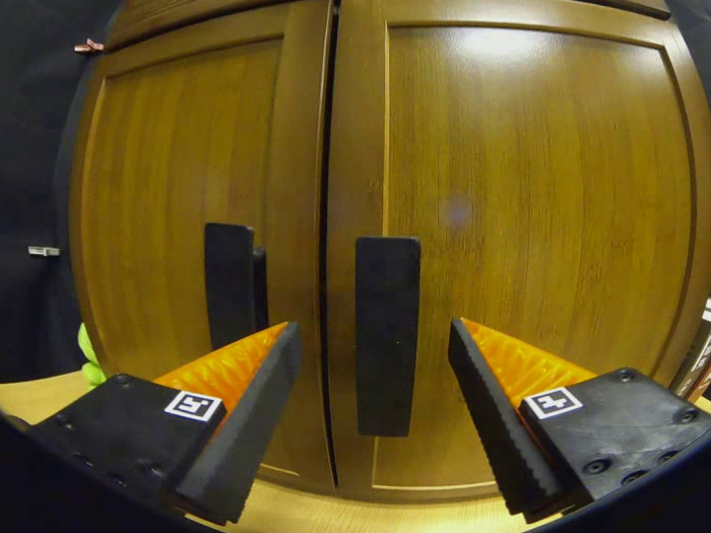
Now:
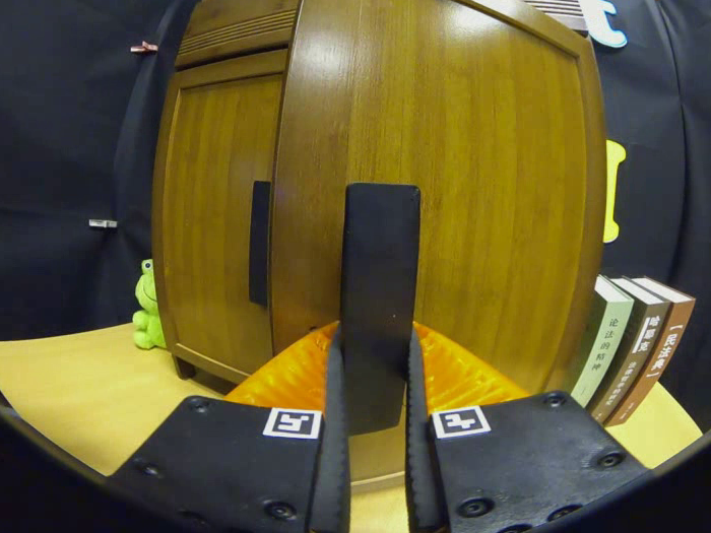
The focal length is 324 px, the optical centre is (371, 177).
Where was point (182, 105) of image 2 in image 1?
[106, 99]
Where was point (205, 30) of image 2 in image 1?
[147, 0]
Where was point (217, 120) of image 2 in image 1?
[149, 119]
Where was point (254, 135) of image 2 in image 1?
[203, 141]
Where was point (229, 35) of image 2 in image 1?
[177, 0]
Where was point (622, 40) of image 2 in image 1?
hidden
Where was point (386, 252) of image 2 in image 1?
moved
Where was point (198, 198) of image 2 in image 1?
[125, 241]
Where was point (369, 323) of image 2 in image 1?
moved
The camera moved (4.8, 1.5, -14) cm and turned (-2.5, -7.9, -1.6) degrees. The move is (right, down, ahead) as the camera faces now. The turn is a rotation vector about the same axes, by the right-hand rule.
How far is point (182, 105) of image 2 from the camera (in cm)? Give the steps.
In image 1: (106, 99)
Lens distortion: too large to triangulate
Depth ≈ 39.9 cm
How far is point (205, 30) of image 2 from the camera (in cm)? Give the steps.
In image 1: (147, 0)
Lens distortion: too large to triangulate
Depth ≈ 40.4 cm
